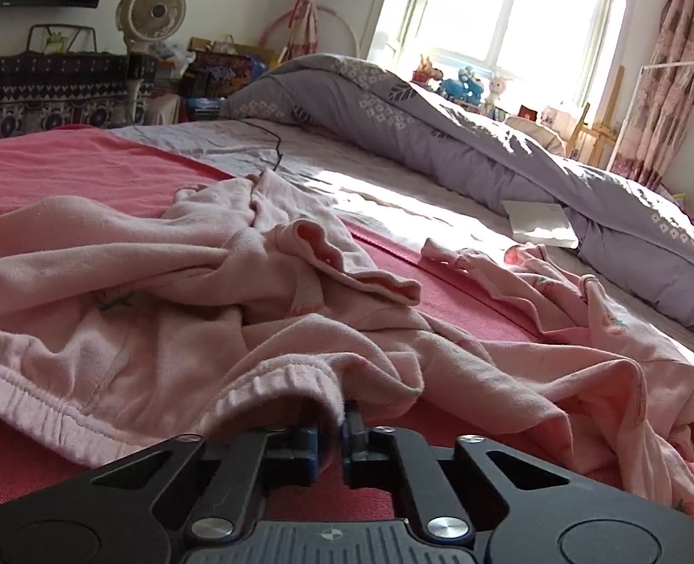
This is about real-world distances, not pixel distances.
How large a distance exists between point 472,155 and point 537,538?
901mm

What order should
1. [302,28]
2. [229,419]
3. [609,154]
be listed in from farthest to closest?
[302,28], [609,154], [229,419]

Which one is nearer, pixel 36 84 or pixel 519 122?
pixel 36 84

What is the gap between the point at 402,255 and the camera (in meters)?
0.406

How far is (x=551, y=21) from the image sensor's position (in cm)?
222.1

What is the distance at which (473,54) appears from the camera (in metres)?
2.622

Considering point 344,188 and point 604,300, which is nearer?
point 604,300

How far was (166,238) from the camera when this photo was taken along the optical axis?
19.1 cm

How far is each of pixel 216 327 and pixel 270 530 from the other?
0.389 feet

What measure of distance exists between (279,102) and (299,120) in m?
0.074

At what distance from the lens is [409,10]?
2617mm

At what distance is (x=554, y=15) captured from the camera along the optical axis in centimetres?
219.1

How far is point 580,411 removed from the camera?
0.241 meters

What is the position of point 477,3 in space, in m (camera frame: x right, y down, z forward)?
(1.022, -2.175, 2.437)

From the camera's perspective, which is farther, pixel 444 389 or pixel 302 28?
pixel 302 28

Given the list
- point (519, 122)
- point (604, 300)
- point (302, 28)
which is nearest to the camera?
point (604, 300)

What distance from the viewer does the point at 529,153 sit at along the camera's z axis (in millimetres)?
832

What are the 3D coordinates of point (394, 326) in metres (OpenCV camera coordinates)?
(0.022, 0.020, 0.182)

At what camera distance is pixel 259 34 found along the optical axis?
2309 mm

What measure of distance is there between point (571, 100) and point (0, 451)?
9.885ft

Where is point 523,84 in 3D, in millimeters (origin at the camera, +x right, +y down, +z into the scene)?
(1306, -1475, 2506)

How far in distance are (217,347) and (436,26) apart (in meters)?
3.322

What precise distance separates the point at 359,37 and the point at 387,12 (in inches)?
12.13
